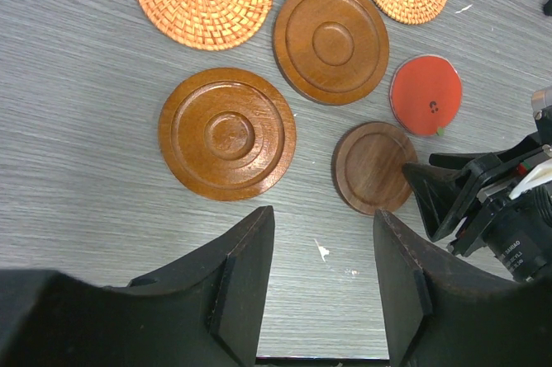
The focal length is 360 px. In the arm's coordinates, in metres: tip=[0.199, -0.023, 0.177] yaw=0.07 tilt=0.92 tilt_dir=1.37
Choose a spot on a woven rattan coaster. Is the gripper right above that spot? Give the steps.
Woven rattan coaster: pixel (206, 6)
Going straight down, the gripper lands at: (260, 191)
Error right in the image ≈ -0.044 m
Error up in the image ≈ 0.151 m
Image right, in the arm's axes = (cos(yaw), sin(yaw)) = (cos(0.07), sin(0.07)) = (0.998, 0.070)
Image up, in the arm's axes = (-sin(yaw), cos(yaw)) = (-0.070, 0.998)
Move = error right × image right + error up × image up = -0.044 × (0.998, 0.070) + 0.151 × (-0.070, 0.998) = (-0.054, 0.148) m
Target = tip + move = (0.199, -0.023) + (-0.054, 0.148) = (0.145, 0.125) m
Length of the move = √((-0.054)² + 0.148²) = 0.158 m
Lined up (within 0.02 m)? 0.158 ≥ 0.02, so no
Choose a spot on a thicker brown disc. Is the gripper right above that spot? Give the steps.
Thicker brown disc: pixel (373, 150)
Going straight down, the gripper lands at: (260, 191)
Error right in the image ≈ 0.108 m
Error up in the image ≈ 0.037 m
Image right, in the arm's axes = (cos(yaw), sin(yaw)) = (cos(0.07), sin(0.07)) = (0.998, 0.070)
Image up, in the arm's axes = (-sin(yaw), cos(yaw)) = (-0.070, 0.998)
Move = error right × image right + error up × image up = 0.108 × (0.998, 0.070) + 0.037 × (-0.070, 0.998) = (0.105, 0.044) m
Target = tip + move = (0.199, -0.023) + (0.105, 0.044) = (0.304, 0.021) m
Length of the move = √(0.105² + 0.044²) = 0.114 m
Lined up (within 0.02 m)? 0.114 ≥ 0.02, so no
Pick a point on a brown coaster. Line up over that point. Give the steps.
Brown coaster: pixel (330, 32)
Going straight down, the gripper lands at: (260, 191)
Error right in the image ≈ 0.062 m
Error up in the image ≈ 0.142 m
Image right, in the arm's axes = (cos(yaw), sin(yaw)) = (cos(0.07), sin(0.07)) = (0.998, 0.070)
Image up, in the arm's axes = (-sin(yaw), cos(yaw)) = (-0.070, 0.998)
Move = error right × image right + error up × image up = 0.062 × (0.998, 0.070) + 0.142 × (-0.070, 0.998) = (0.052, 0.146) m
Target = tip + move = (0.199, -0.023) + (0.052, 0.146) = (0.251, 0.123) m
Length of the move = √(0.052² + 0.146²) = 0.155 m
Already lined up (within 0.02 m)? 0.155 ≥ 0.02, so no
